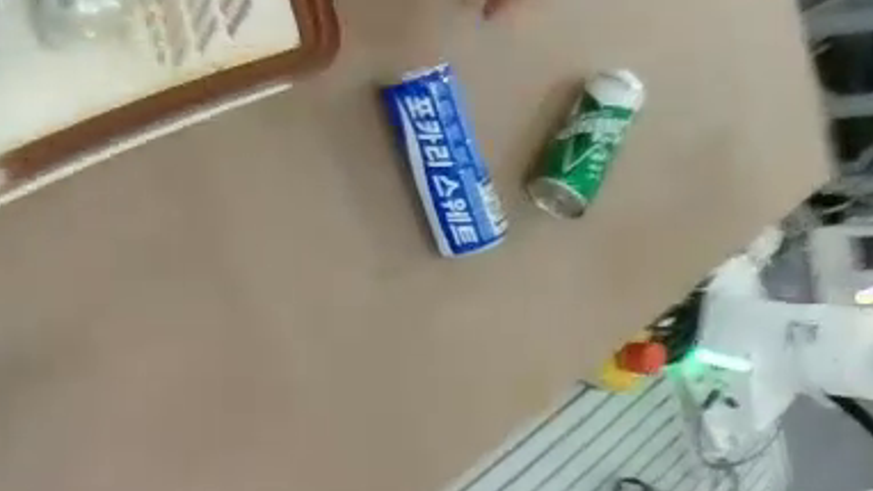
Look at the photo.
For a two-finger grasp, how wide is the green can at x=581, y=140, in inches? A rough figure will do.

2 inches

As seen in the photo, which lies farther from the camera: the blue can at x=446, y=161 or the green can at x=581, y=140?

The green can

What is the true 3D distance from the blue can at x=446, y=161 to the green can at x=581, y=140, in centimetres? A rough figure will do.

14 centimetres

